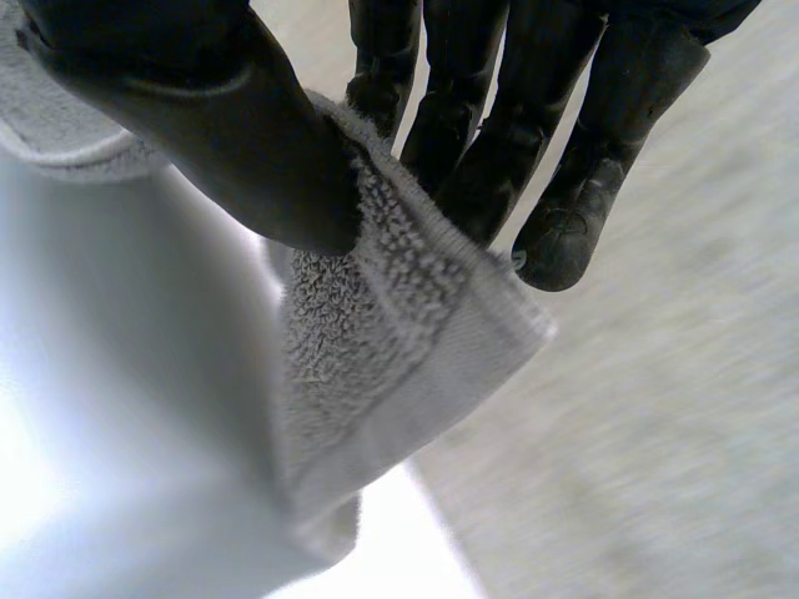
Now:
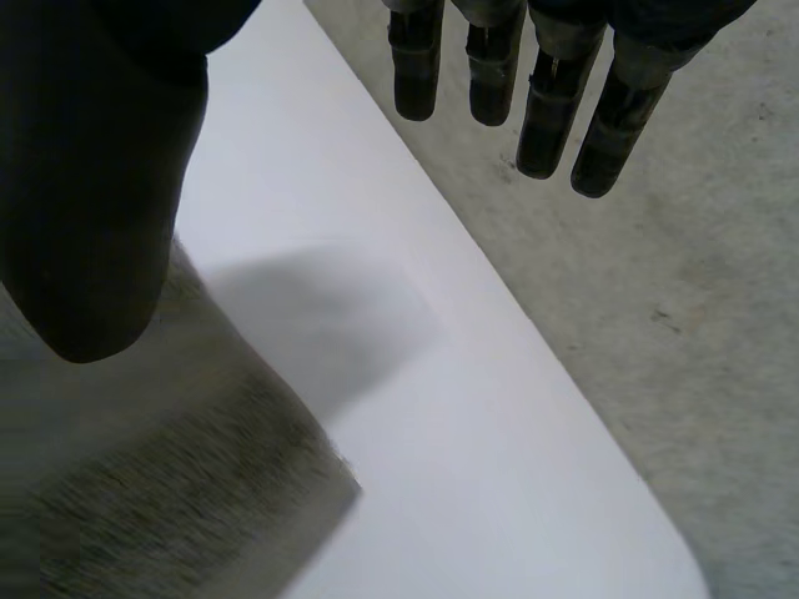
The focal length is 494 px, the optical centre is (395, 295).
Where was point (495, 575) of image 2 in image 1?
out of view
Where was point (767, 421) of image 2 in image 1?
out of view
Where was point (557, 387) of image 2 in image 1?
out of view
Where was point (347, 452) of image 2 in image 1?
out of view
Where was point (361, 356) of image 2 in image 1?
out of view
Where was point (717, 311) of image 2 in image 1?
out of view
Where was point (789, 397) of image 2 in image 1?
out of view
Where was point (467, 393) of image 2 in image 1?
out of view
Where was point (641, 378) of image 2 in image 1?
out of view
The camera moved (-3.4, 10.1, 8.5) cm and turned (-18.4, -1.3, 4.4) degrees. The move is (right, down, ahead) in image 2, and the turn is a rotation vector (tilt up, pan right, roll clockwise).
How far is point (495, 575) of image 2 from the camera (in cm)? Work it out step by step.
In image 1: out of view, so can't triangulate
Depth by eye ~ 26.1 cm
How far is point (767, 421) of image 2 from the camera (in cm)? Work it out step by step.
In image 1: out of view, so can't triangulate
Depth by eye ~ 43.5 cm
